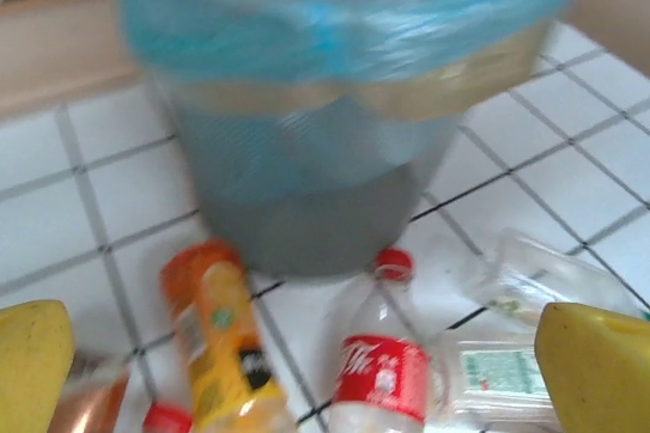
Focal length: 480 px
Which direction, right or left, is a sideways-moving arm going if it passes over the pink-labelled bottle at pixel (380,395) before the orange juice bottle at pixel (240,401)?
left
Suppose the image were accidentally flipped horizontally. Would the pink-labelled bottle at pixel (380,395) then show up to the right or left of the orange juice bottle at pixel (240,401)?
left
